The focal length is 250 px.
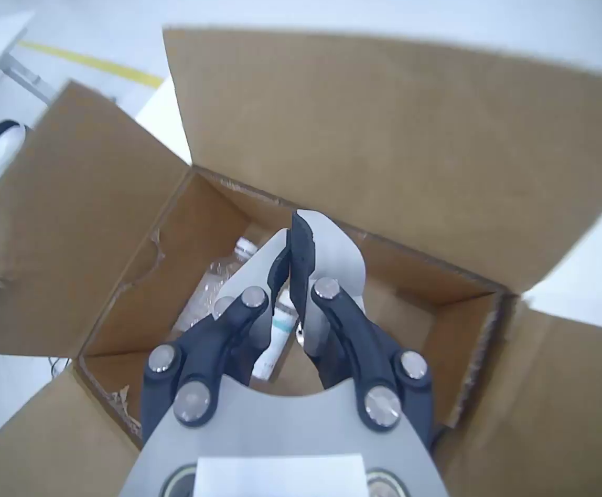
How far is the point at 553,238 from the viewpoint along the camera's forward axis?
12.4 centimetres

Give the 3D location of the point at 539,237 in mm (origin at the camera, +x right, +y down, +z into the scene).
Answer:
(125, -5, 128)

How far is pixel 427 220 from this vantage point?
6.21 inches

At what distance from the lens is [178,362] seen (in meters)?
0.07

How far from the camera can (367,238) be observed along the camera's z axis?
0.19 m

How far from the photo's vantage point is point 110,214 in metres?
0.21

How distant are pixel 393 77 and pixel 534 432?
19.2cm

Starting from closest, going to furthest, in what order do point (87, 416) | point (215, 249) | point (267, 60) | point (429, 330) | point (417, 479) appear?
1. point (417, 479)
2. point (267, 60)
3. point (87, 416)
4. point (429, 330)
5. point (215, 249)

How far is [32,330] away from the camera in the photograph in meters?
0.19

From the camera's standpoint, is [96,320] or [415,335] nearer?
[96,320]

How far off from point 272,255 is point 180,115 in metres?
0.20

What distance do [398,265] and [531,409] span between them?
12.0 centimetres

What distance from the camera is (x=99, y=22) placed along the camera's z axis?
199.8 cm

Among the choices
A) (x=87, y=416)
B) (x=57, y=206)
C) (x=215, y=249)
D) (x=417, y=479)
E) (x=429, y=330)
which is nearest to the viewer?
(x=417, y=479)

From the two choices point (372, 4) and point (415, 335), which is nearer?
point (415, 335)

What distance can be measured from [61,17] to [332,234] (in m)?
4.42

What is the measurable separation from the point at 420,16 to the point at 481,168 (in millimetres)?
1653

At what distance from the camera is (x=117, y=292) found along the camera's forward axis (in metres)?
0.24

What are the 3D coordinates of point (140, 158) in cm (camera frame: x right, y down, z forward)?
(-14.4, -8.0, 21.1)

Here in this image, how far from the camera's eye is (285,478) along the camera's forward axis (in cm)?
4.8

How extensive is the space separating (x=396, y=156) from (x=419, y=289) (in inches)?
6.57

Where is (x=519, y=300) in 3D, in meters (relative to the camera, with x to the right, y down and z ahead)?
(0.134, 0.032, 0.152)
